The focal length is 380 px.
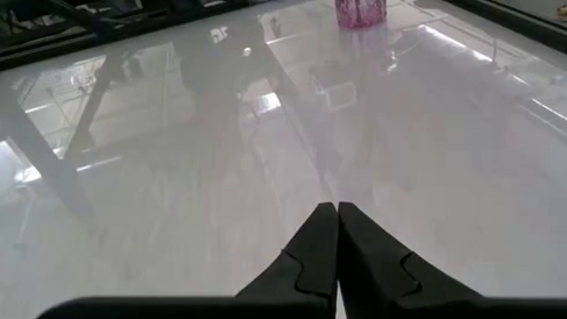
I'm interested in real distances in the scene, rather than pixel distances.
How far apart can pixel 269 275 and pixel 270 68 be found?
1.373 ft

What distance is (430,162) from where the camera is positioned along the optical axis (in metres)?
0.275

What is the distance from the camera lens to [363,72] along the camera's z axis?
1.327 feet

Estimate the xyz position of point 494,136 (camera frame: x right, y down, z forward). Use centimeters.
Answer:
(16.5, -1.8, 28.3)

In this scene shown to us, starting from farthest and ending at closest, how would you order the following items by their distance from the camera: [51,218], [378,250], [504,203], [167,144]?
[167,144]
[51,218]
[504,203]
[378,250]

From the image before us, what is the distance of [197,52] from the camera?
0.550 m

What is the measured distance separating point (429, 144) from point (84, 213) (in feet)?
0.933

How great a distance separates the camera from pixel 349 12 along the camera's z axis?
1.645ft

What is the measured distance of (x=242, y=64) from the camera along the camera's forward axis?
0.489 m

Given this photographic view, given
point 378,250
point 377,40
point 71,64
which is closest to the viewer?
point 378,250

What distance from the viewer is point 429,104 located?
0.334 metres

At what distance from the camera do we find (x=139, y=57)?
58.5 centimetres

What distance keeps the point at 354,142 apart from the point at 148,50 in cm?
42.6

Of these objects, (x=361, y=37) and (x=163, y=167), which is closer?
(x=163, y=167)

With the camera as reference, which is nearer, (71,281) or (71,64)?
(71,281)

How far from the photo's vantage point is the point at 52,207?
0.330 m

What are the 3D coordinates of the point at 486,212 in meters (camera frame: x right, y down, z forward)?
(0.129, 0.034, 0.231)

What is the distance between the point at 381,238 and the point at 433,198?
0.614 feet

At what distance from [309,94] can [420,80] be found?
4.47 inches

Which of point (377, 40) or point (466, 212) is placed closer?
point (466, 212)

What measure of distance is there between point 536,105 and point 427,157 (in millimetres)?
112

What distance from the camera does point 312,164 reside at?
303 millimetres

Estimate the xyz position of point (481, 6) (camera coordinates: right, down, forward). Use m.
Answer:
(0.250, -0.193, 0.456)
